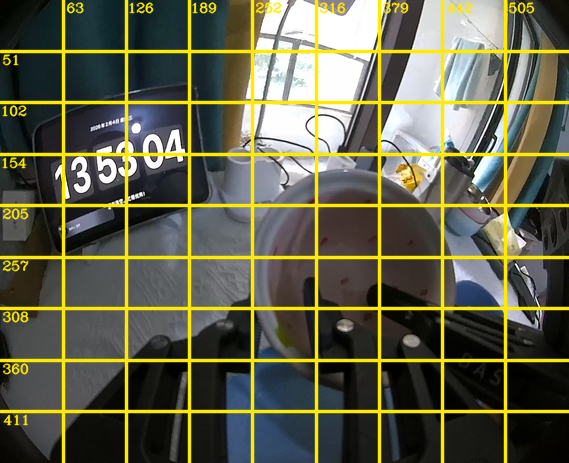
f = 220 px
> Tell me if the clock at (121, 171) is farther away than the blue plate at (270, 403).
yes
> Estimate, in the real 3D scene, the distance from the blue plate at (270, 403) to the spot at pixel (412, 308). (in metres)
0.142m
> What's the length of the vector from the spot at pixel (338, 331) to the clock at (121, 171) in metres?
0.280m
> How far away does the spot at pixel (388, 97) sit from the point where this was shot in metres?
0.420m
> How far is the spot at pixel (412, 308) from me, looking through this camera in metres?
0.094m
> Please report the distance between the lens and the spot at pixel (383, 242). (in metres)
0.139m
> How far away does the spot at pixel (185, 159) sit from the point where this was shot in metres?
0.259m
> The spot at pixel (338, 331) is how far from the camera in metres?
0.073m
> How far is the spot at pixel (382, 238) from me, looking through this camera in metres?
0.138m
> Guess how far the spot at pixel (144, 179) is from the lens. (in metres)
0.231m
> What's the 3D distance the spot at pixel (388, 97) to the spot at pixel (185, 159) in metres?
0.480m
